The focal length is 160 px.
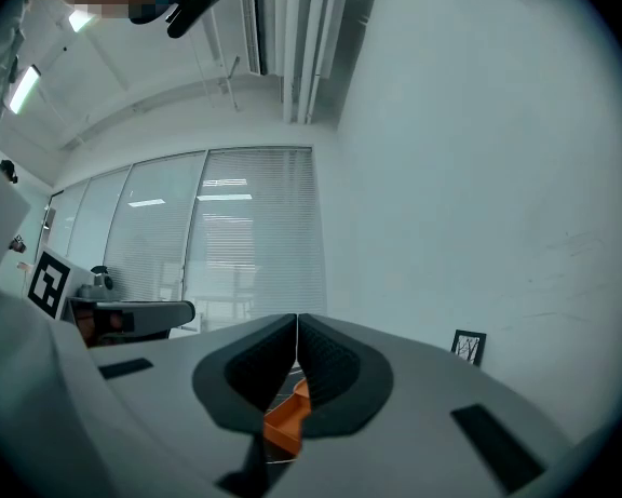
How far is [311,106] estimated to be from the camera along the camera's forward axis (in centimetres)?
131.4

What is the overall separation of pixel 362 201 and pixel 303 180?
55.9 centimetres

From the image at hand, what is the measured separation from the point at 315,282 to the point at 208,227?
97.3 cm

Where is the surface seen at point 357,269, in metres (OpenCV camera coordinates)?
(0.379, 0.167, 1.288)

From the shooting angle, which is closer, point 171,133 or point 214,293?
point 214,293

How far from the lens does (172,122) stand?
51.45 inches

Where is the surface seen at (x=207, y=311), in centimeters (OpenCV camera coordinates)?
(-76.4, 48.7, 104.9)

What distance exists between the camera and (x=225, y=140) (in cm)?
134.7

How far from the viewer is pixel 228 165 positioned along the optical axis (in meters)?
1.300

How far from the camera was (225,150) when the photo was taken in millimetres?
1326

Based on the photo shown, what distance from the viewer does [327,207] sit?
1.350 metres

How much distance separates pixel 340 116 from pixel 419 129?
127.9cm

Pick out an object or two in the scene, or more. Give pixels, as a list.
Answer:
- box [288, 417]

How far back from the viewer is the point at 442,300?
52.0 cm

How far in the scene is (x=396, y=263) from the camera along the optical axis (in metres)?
0.814

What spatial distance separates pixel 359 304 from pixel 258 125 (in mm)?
2040

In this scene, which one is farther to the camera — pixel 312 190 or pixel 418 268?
pixel 312 190

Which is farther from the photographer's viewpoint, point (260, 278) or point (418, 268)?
point (260, 278)
